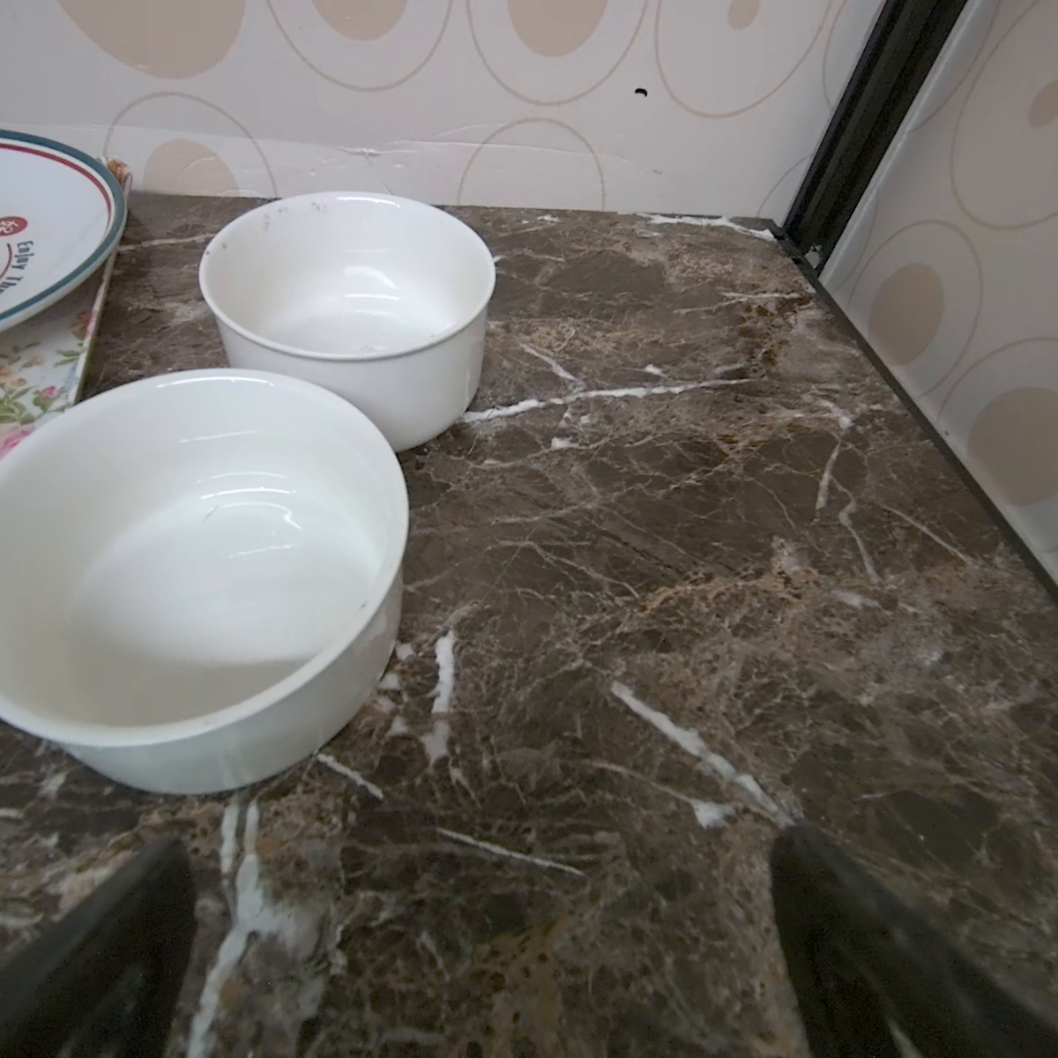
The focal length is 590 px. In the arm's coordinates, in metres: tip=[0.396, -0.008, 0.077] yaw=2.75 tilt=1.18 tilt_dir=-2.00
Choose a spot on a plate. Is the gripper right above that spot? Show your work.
Plate: at (51, 191)
Going straight down, the gripper lands at: (463, 938)
Offset right in the picture ≈ -0.216 m
Offset up in the picture ≈ 0.286 m
Picture right, in the arm's axes = (cos(yaw), sin(yaw)) = (cos(2.75), sin(2.75)) = (-0.924, 0.382)
Picture up, in the arm's axes = (-sin(yaw), cos(yaw)) = (-0.382, -0.924)
Move = offset right · picture right + offset up · picture up = -0.216 · (-0.924, 0.382) + 0.286 · (-0.382, -0.924) = (0.090, -0.347) m
Target = tip + move = (0.396, -0.008) + (0.090, -0.347) = (0.486, -0.355) m
Length of the move = √(0.090² + (-0.347)²) = 0.358 m
Lined up (within 0.02 m)? 0.358 ≥ 0.02, so no
